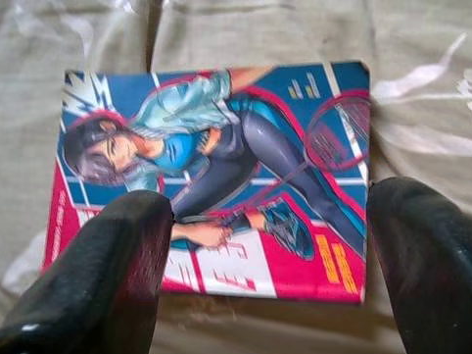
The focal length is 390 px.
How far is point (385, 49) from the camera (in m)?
0.257
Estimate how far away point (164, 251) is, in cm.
9.8
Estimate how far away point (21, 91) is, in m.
0.289
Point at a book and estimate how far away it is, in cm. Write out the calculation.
Pixel: (255, 151)
Edge pixels: (55, 167), (367, 183)
Apparent span = sqrt((367 - 55)^2 + (183 - 167)^2) = 312 px
Real span: about 20.6 cm
Distance = focal length * real span / apparent span = 390 * 20.6 / 312 = 25.8 cm
